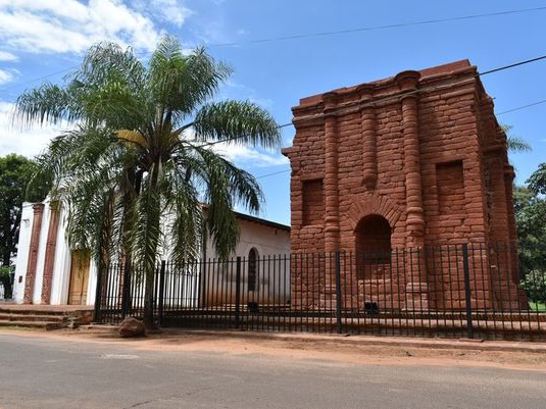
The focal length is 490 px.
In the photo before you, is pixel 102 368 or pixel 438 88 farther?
pixel 438 88

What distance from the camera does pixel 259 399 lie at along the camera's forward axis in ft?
16.7

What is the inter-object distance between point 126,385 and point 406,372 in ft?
12.6

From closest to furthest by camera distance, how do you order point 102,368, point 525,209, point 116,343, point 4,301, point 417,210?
point 102,368, point 116,343, point 417,210, point 4,301, point 525,209

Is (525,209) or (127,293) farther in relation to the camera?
(525,209)

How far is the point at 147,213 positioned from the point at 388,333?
20.1 feet

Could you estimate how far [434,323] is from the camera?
10.3 metres

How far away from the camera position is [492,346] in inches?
351

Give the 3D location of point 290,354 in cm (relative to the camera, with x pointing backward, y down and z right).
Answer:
(-928, 283, 33)

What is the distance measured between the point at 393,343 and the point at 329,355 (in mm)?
1469

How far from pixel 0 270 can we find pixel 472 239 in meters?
28.5

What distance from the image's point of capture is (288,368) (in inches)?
288

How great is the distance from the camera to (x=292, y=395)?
531cm

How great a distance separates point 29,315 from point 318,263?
9714mm

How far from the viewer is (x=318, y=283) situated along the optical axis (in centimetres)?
1373

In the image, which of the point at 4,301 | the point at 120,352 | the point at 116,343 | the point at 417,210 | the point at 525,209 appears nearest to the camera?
the point at 120,352

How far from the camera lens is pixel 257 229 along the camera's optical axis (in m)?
23.7

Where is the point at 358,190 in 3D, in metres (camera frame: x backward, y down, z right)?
(-14.53, -0.42, 2.54)

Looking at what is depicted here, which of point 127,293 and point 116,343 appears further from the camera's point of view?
point 127,293

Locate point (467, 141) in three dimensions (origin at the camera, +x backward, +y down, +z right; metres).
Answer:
(-13.29, -1.72, 5.29)

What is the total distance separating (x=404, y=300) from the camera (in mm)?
13016

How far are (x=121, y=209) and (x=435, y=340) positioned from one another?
8.48 m

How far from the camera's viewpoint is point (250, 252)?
2320 cm
